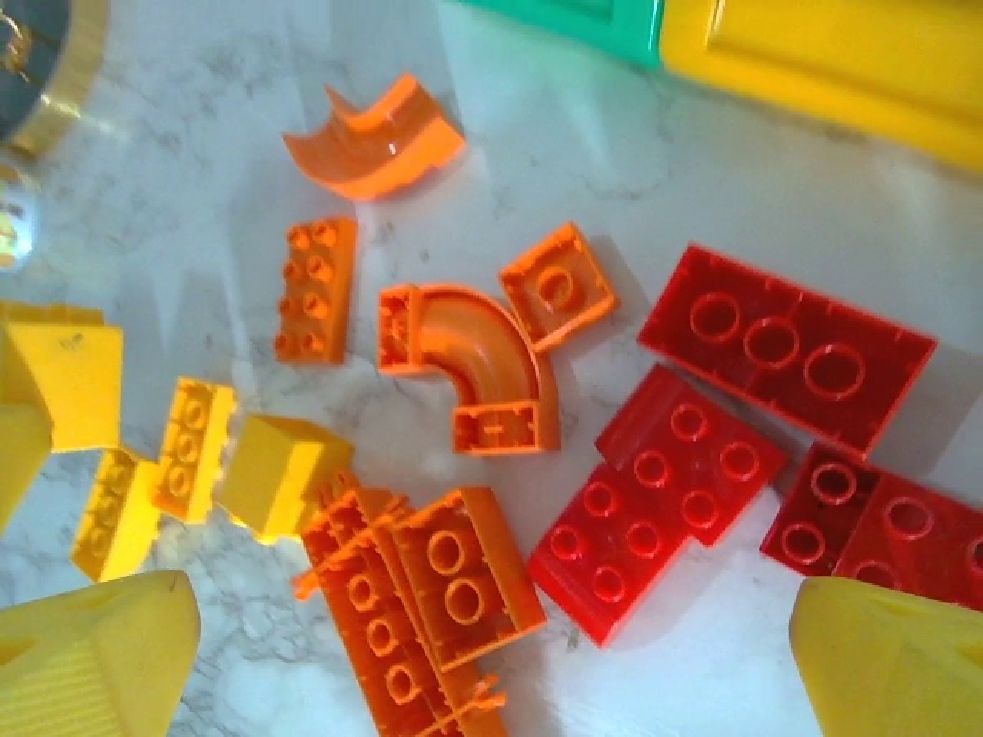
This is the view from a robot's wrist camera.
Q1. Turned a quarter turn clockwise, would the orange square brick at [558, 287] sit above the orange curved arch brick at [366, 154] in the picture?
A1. No

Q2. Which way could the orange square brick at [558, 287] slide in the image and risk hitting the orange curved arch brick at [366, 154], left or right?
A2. Left

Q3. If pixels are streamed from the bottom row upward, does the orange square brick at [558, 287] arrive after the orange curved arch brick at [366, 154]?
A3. No

